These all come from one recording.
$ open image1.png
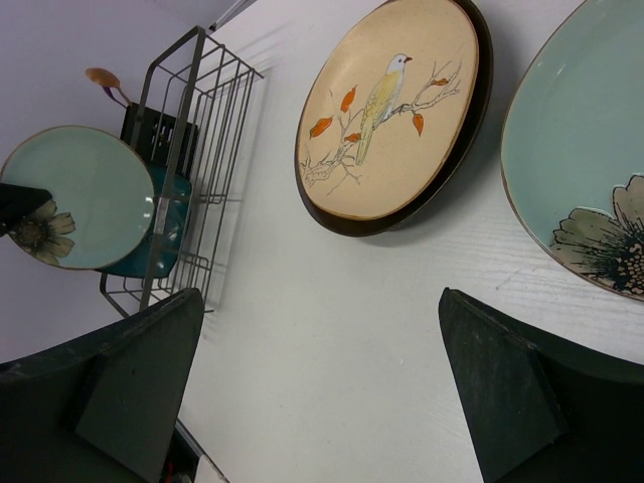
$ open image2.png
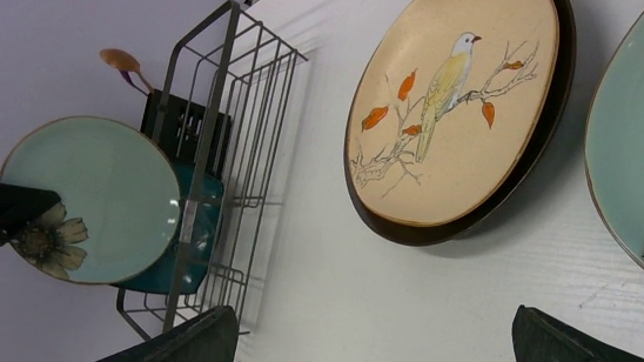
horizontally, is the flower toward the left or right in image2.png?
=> Left.
